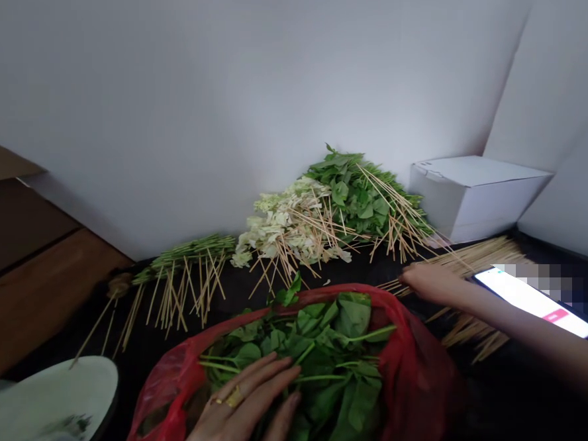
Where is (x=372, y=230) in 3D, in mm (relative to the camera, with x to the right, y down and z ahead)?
(214, 35, 534)

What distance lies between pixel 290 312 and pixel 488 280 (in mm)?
376

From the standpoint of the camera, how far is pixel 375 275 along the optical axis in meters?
0.453

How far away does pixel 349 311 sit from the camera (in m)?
0.312

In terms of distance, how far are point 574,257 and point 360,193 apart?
45.4 centimetres

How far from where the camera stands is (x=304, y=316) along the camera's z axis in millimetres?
323

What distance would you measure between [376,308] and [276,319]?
6.69 inches

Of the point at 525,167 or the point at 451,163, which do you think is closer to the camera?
the point at 525,167

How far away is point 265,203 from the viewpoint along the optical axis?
563 millimetres

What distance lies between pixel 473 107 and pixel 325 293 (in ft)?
2.519

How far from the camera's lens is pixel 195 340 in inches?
11.95

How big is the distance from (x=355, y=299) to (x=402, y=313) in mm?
79

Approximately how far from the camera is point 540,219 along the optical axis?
365mm

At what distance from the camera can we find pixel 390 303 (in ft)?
0.889

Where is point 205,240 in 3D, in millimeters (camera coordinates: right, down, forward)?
(-234, 73, 621)

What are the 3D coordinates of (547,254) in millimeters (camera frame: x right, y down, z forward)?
(527, 94, 341)

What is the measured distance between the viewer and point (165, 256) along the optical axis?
2.027 ft

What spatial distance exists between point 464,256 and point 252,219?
559 millimetres

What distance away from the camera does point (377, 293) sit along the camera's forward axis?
297 mm
